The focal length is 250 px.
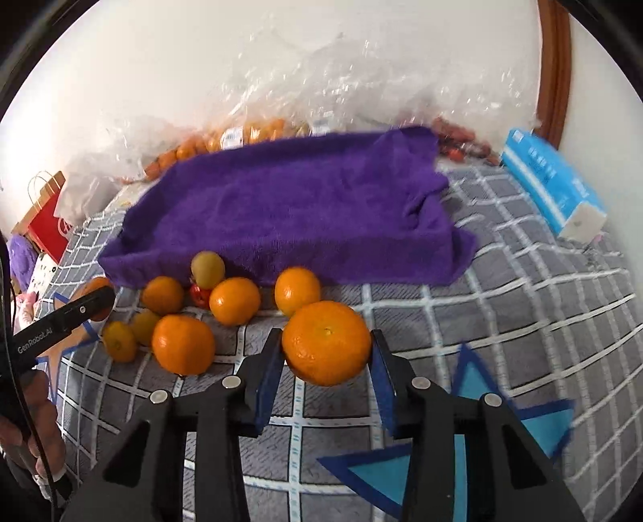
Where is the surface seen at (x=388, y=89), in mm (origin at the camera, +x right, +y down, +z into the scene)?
(85, -249, 260)

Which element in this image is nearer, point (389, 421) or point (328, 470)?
point (389, 421)

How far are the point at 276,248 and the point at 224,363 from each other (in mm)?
85

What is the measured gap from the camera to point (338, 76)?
280mm

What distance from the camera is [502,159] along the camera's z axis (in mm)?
257

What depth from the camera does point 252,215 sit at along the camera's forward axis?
0.24 meters

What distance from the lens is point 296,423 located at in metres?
0.12

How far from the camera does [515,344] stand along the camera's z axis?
0.408 feet

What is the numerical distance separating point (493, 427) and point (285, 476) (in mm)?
104

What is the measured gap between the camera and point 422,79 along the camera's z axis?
0.27 m

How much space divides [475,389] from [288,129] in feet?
1.34

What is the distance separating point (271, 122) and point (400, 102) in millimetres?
215

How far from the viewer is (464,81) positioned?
0.951ft

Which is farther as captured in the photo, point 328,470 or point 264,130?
point 264,130

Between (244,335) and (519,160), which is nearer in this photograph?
(244,335)

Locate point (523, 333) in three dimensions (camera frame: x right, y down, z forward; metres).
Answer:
(0.135, 0.041, 0.126)

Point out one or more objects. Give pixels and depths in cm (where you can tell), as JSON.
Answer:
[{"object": "brownish kiwi", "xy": [208, 269], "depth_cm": 15.4}, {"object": "blue tissue pack", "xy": [555, 189]}, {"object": "small red fruit", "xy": [200, 295], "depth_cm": 16.5}, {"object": "purple towel", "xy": [289, 209], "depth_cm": 23.6}, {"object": "red paper bag", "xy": [46, 229]}, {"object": "grey checked cloth", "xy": [523, 289], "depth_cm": 14.1}]

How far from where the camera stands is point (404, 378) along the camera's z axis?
7.8cm
